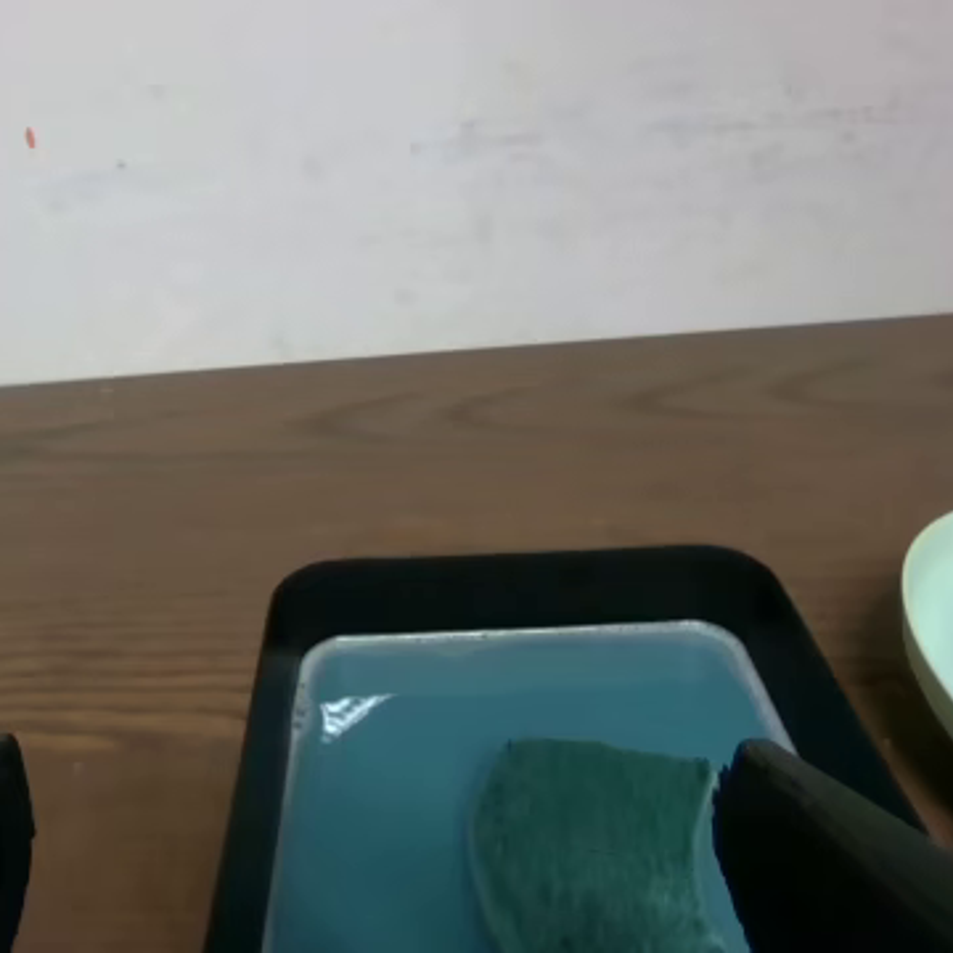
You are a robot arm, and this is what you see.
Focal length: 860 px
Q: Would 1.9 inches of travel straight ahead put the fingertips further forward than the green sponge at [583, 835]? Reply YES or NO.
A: NO
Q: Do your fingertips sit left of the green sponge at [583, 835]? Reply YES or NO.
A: YES
